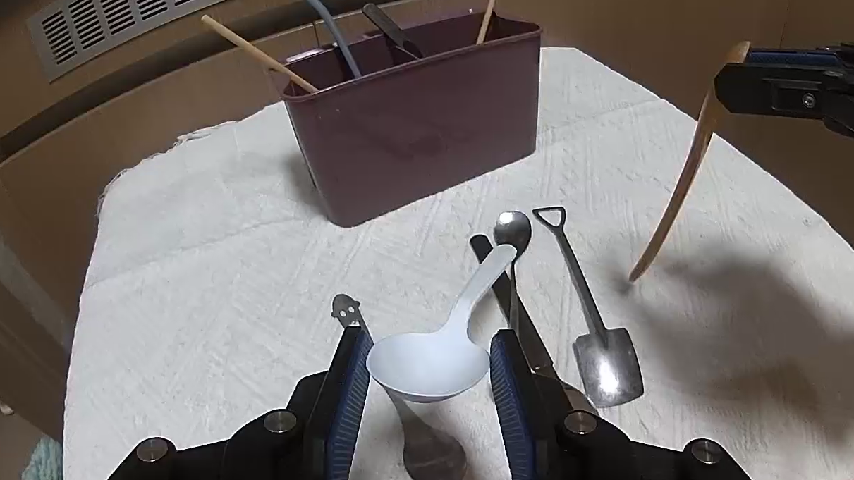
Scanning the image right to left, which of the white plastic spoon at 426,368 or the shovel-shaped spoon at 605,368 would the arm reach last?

the white plastic spoon

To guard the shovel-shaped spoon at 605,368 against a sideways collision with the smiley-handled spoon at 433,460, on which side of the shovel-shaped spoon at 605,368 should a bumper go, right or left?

left

